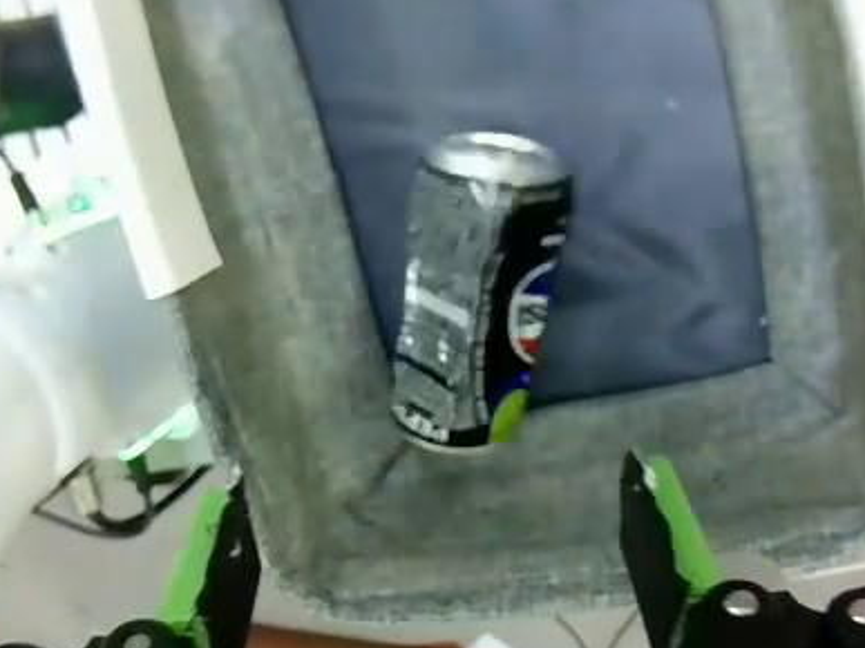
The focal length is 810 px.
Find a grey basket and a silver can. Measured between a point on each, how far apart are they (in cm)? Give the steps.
Grey basket: at (794, 450), depth ~ 27.9 cm
Silver can: at (490, 204), depth ~ 27.4 cm
Gap in the image plane ~ 14.7 cm
Depth gap = 27.9 - 27.4 = 0.5 cm
Distance = sqrt(gap in the image plane**2 + depth gap**2) = sqrt(14.7**2 + 0.5**2) = 14.7 cm
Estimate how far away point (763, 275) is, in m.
0.295
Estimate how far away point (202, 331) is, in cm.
26.4
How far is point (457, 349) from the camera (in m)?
0.294
